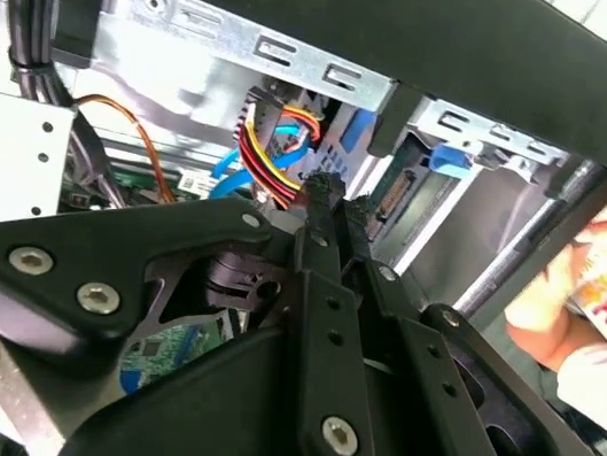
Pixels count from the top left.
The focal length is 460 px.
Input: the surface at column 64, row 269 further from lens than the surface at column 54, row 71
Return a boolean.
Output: false
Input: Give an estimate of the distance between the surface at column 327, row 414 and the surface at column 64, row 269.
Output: ~1.8 inches
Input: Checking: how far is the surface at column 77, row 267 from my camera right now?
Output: Its depth is about 2.8 inches.
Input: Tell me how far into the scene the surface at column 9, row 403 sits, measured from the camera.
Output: I'd say 2.6 inches.
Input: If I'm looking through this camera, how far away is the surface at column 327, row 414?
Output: 2.6 inches or so.
